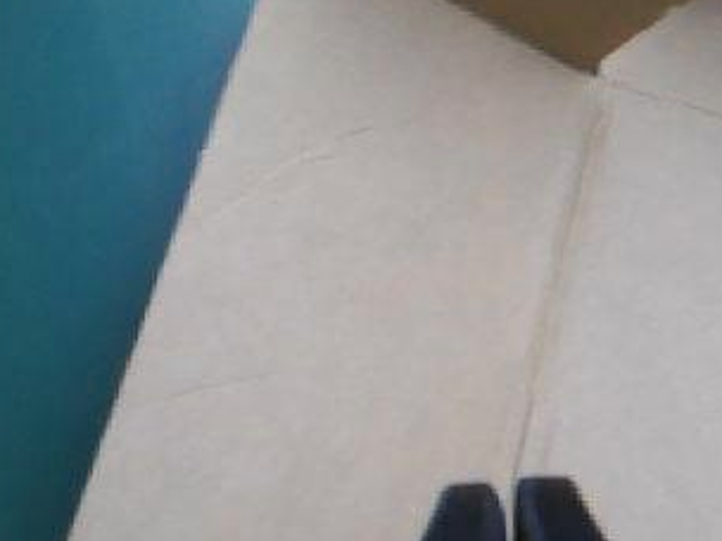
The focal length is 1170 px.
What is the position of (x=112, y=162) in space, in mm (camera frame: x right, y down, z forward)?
(-65, -29, 322)

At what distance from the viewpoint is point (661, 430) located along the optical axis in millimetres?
321

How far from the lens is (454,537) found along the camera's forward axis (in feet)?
0.34

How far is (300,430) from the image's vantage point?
30.9cm

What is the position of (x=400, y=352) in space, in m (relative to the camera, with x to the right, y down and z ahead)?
(0.011, 0.022, 0.318)

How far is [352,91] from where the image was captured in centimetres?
33.3

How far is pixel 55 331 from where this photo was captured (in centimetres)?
31.0

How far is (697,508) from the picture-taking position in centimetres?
31.7

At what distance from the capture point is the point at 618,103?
1.131 feet

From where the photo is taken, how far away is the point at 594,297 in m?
0.33

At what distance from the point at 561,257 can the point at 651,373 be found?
4.2cm

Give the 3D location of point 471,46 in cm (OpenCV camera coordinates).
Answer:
(3.2, -6.6, 34.2)

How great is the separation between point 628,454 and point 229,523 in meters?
0.11

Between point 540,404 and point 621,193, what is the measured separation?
6.8cm

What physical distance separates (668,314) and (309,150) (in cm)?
11.2

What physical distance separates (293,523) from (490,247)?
92 millimetres

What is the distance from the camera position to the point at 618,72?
347mm
